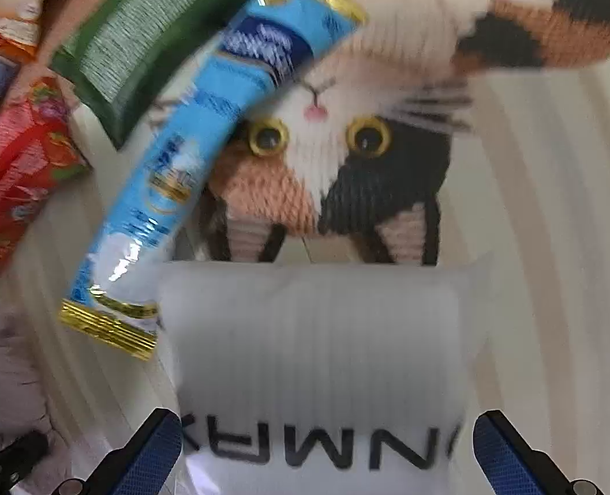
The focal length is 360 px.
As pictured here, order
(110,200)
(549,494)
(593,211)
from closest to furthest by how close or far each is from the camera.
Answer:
1. (549,494)
2. (593,211)
3. (110,200)

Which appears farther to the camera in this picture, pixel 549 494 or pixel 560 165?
pixel 560 165

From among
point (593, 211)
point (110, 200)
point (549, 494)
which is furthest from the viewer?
point (110, 200)

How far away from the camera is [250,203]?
166 mm

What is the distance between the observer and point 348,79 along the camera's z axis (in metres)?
0.16

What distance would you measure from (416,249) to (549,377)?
104 millimetres

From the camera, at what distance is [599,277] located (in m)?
0.14

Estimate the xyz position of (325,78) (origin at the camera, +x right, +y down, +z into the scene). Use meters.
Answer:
(0.008, -0.082, 0.157)

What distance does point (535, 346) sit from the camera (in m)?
0.15

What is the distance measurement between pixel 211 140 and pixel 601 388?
0.25 meters

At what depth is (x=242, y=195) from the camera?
0.545ft

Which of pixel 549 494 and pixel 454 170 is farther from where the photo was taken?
pixel 454 170

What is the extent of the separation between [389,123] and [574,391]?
0.18m

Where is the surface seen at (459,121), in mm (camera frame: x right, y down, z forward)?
(70, -62, 151)

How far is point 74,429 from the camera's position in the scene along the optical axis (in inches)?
7.84

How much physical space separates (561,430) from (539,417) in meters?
0.02

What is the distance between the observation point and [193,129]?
0.14m

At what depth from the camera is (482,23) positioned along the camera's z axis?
144 mm

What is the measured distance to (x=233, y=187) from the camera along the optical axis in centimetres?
16.6

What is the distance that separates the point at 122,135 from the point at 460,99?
17.4 cm

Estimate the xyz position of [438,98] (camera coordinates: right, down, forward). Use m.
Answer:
(0.061, -0.073, 0.151)

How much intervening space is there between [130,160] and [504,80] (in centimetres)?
19.8

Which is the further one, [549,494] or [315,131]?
[315,131]
